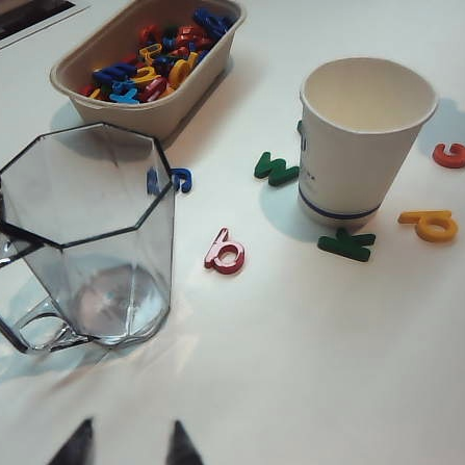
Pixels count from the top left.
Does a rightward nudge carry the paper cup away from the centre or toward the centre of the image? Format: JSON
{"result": "away from the centre"}
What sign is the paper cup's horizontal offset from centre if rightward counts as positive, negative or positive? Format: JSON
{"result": "positive"}
